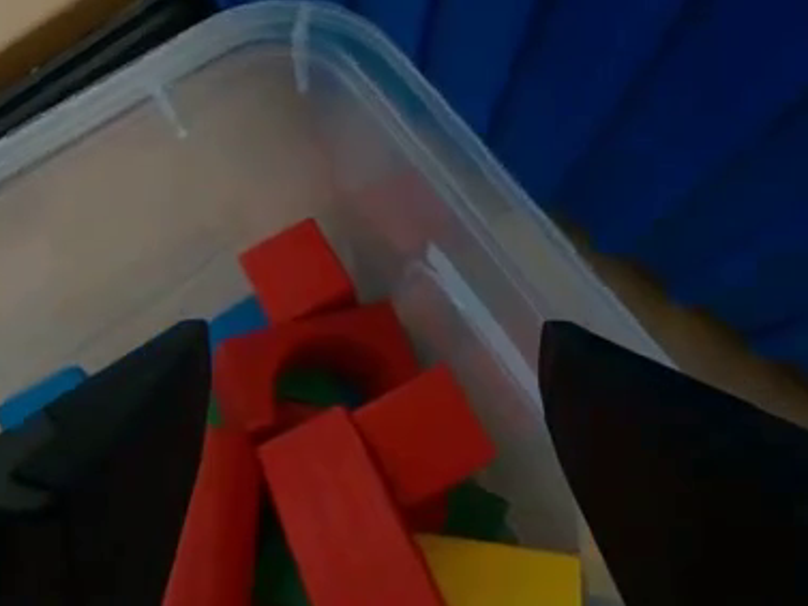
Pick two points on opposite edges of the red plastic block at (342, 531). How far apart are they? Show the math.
Real size ~ 2.9 cm
Opposite edges: (294, 555), (394, 506)
Apparent size = sqrt((394 - 294)**2 + (555 - 506)**2) = 111 px
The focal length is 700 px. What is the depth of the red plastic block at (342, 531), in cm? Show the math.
Distance = focal length * real size / apparent size = 700 * 2.9 / 111 = 18.3 cm
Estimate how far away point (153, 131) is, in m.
0.17
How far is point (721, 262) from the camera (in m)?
0.22
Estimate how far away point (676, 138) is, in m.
0.18
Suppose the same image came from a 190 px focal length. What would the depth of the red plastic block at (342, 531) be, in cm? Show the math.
Distance = focal length * real size / apparent size = 190 * 2.9 / 111 = 5.0 cm
